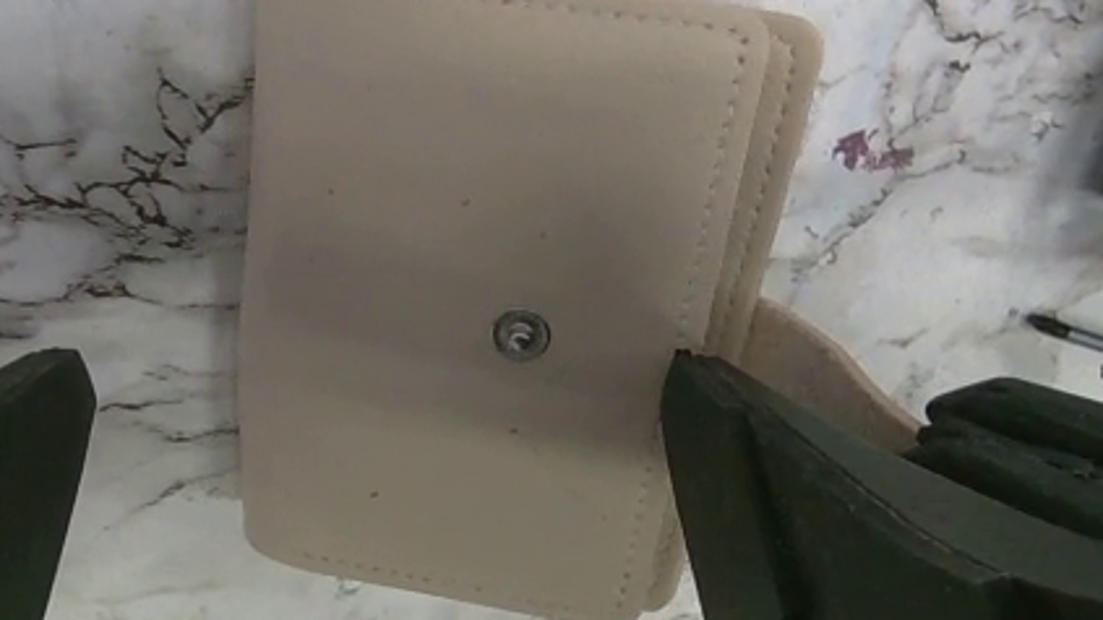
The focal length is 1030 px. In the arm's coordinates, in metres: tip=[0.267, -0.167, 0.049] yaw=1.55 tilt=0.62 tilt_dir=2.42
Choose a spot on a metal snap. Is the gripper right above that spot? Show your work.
Metal snap: at (530, 337)
Spot straight below the gripper: (343, 342)
Gap right in the image: about 0.024 m
Gap up in the image: about 0.003 m
Image right, in the arm's axes = (cos(yaw), sin(yaw)) = (cos(1.55), sin(1.55)) = (0.021, 1.000)
Image up, in the arm's axes = (-sin(yaw), cos(yaw)) = (-1.000, 0.021)
Move = gap right * image right + gap up * image up = 0.024 * (0.021, 1.000) + 0.003 * (-1.000, 0.021) = (-0.002, 0.024) m
Goal = tip + move = (0.267, -0.167) + (-0.002, 0.024) = (0.265, -0.143) m
Distance to move = sqrt((-0.002)^2 + 0.024^2) = 0.024 m
Lined up (within 0.02 m)? 0.024 >= 0.02, so no
